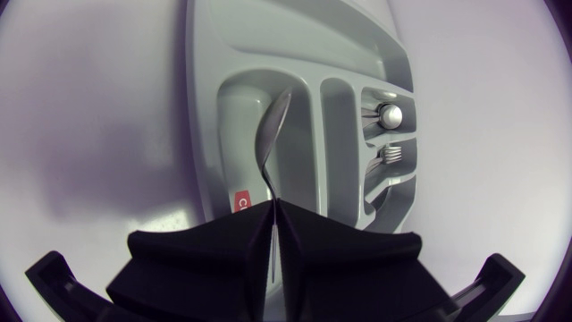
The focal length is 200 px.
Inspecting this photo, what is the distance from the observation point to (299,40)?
0.547 ft

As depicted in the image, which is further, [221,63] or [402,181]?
[402,181]

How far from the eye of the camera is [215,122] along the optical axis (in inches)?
3.41

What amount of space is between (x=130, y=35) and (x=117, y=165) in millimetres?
73

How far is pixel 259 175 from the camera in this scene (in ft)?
0.46

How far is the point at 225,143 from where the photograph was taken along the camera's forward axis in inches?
4.79

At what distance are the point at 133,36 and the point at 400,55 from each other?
14.59 inches

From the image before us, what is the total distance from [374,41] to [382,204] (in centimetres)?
25.8

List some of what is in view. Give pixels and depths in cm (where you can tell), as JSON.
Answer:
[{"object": "grey plastic drawer organizer", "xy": [358, 36], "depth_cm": 21.9}, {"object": "slim silver metal spoon", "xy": [271, 142]}, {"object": "fork", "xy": [384, 154], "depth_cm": 29.1}]

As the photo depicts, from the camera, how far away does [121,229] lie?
0.266ft

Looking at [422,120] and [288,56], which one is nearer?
[288,56]

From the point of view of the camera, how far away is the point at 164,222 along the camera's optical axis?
100 millimetres

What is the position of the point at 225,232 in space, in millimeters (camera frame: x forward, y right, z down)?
(55, -15, 24)

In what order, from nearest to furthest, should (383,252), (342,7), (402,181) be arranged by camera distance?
(383,252), (342,7), (402,181)

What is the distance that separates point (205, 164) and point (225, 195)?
0.70 inches

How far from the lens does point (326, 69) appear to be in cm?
12.6

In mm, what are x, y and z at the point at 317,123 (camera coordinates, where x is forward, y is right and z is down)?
(122, 24, -16)

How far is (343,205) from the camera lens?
0.551 feet
